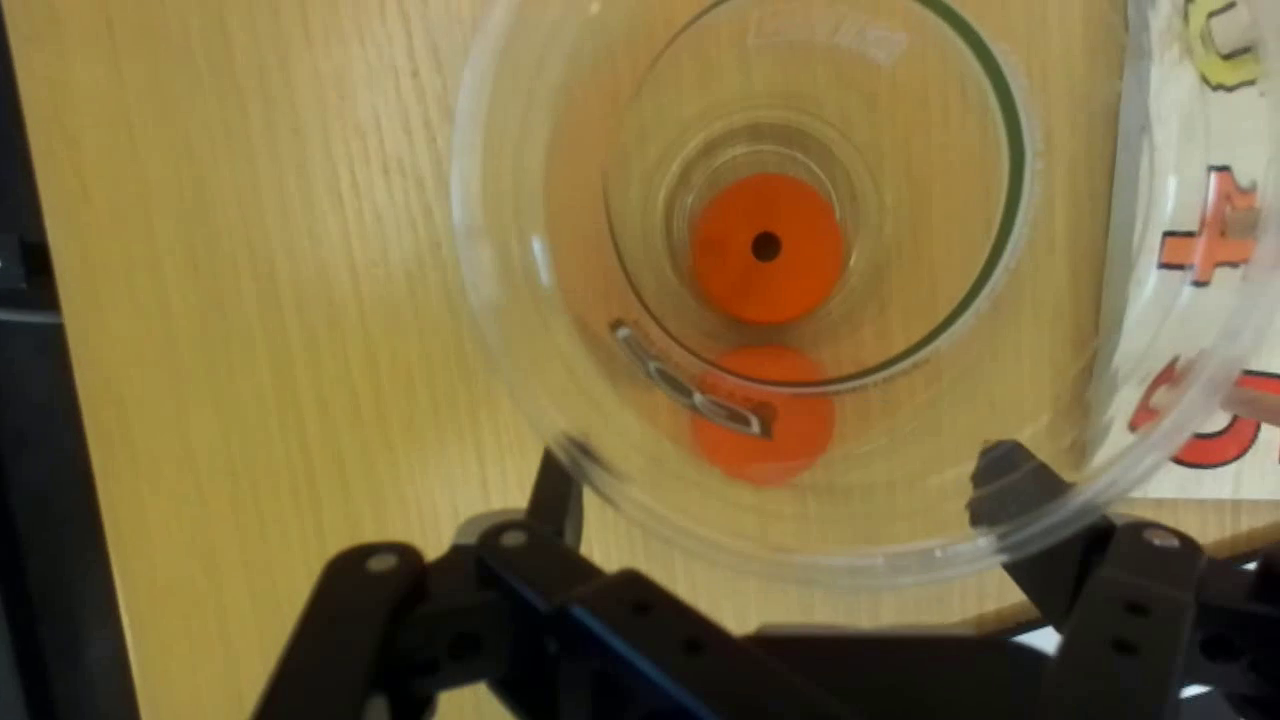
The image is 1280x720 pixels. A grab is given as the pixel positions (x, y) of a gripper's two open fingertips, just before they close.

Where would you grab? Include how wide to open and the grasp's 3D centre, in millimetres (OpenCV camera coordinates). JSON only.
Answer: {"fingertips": [[743, 370], [784, 130]], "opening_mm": 61, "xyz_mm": [31, -28, 187]}

